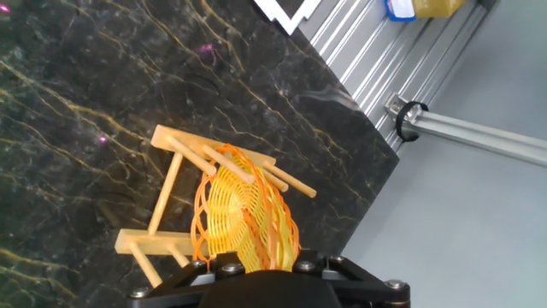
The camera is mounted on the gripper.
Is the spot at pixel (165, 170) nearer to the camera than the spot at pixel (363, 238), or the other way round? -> The spot at pixel (165, 170) is closest.
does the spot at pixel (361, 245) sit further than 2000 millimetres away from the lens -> Nope
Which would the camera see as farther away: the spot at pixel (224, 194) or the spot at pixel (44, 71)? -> The spot at pixel (224, 194) is the more distant one.
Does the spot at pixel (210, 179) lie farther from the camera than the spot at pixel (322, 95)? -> Nope
